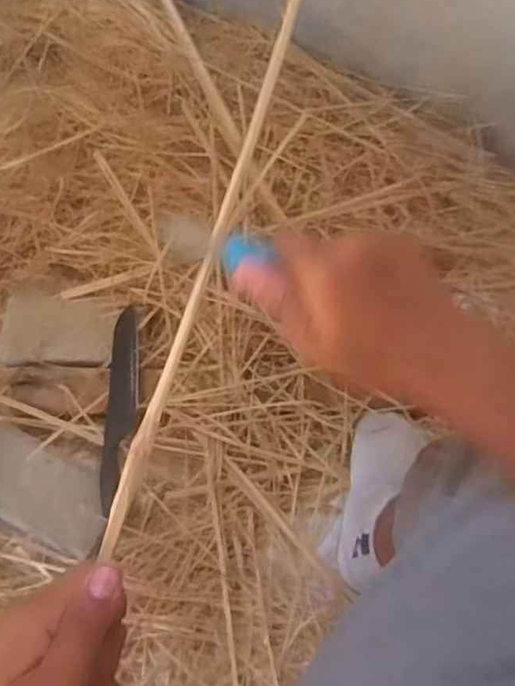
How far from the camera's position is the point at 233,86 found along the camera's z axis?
42.68 inches

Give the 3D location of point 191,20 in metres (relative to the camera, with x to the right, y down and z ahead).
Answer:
(-0.128, -0.623, 1.174)

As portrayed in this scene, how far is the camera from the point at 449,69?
3.206 feet

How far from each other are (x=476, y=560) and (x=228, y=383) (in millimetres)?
474

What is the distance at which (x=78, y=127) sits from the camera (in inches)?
40.65

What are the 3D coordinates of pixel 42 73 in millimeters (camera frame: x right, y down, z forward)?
(-406, -510, 1141)

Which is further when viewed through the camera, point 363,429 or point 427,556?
point 363,429

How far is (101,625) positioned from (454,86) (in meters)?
0.97

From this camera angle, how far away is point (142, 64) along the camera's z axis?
3.601 feet

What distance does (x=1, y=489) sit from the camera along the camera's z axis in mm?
754

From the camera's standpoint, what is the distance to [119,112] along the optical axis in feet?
3.44

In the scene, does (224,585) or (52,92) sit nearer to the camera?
(224,585)

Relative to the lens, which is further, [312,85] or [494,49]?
[312,85]

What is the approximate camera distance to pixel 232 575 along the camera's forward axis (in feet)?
2.49

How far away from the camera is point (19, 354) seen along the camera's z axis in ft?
2.83

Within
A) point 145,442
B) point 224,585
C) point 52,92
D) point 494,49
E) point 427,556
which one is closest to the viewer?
point 145,442

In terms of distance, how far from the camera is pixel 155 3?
1124 millimetres

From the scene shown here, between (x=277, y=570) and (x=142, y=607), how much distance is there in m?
0.17

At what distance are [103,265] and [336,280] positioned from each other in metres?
0.64

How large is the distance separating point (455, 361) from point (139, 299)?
59.5cm

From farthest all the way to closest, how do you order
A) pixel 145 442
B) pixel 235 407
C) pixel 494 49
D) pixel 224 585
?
pixel 494 49 > pixel 235 407 > pixel 224 585 > pixel 145 442

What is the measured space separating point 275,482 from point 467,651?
1.431ft

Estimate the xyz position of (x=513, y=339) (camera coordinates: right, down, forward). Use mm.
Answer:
(375, -5, 919)
